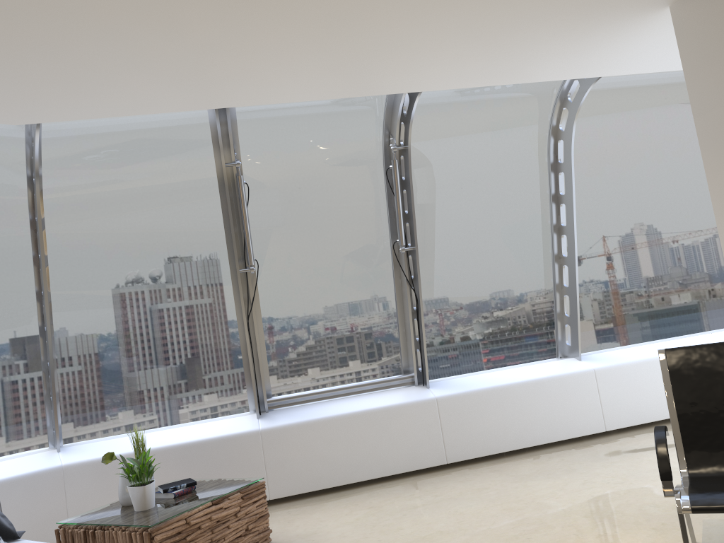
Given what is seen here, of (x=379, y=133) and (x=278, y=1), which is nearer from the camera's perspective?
(x=278, y=1)

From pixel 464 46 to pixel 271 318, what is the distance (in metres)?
2.91

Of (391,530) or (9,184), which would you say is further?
(9,184)

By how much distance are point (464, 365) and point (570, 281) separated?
4.22ft

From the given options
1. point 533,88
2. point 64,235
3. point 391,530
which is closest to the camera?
point 391,530

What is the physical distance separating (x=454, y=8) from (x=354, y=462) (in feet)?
11.9

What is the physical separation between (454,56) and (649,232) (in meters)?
3.43

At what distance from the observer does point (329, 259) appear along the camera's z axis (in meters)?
5.65

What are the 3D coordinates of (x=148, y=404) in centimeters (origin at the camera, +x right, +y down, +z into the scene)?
(-188, 116, 550)

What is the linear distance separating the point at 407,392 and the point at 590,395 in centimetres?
169

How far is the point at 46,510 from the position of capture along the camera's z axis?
477 centimetres

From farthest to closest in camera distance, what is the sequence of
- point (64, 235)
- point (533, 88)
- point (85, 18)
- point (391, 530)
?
point (533, 88) > point (64, 235) > point (391, 530) > point (85, 18)

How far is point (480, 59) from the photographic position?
13.3 feet

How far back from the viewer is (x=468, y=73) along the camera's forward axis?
4262 mm

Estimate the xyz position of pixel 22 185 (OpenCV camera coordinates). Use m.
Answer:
(-2.68, -0.68, 4.95)

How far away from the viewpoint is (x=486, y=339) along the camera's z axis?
611 cm

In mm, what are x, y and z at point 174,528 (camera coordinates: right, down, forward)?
(-1060, 1457, 3555)

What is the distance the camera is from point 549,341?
625cm

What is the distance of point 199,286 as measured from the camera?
5436 mm

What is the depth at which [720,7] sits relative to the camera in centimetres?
344

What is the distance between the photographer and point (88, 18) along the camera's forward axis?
2898mm

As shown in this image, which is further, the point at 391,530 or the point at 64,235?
the point at 64,235

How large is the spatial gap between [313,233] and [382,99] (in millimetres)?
1303
